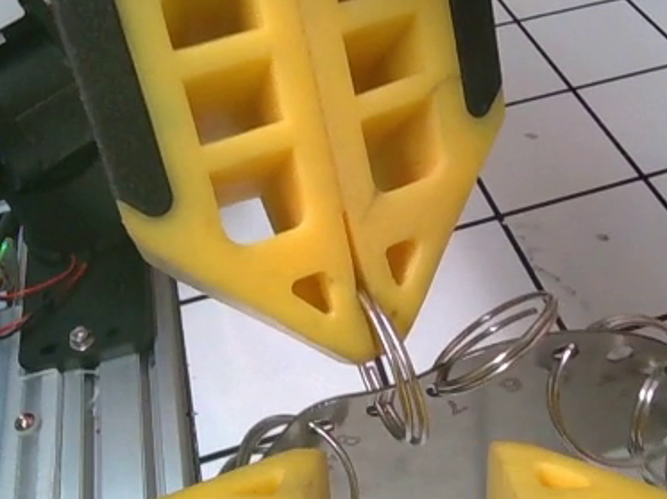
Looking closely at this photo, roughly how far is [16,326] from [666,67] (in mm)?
473

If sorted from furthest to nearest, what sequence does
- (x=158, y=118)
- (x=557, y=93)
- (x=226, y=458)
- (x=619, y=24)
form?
(x=619, y=24)
(x=557, y=93)
(x=226, y=458)
(x=158, y=118)

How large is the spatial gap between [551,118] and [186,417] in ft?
1.018

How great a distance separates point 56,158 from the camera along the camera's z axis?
1.183 feet

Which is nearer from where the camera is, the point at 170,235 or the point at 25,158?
the point at 170,235

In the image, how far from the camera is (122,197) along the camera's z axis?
8.1cm

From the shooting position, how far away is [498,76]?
0.303ft

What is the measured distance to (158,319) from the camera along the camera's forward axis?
1.342 ft

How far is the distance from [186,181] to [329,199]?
0.058ft

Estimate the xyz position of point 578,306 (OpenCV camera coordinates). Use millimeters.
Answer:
(135, 32, 382)

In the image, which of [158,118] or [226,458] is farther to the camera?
[226,458]

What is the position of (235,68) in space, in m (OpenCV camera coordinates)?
(-0.011, -0.021, 0.082)

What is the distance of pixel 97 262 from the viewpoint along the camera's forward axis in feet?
1.403

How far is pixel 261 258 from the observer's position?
8.8 centimetres

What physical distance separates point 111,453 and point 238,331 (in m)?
0.087

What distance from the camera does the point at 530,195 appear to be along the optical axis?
1.441 ft

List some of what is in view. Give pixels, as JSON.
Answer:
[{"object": "keyring", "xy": [646, 401]}]

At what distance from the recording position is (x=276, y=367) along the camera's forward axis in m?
0.380
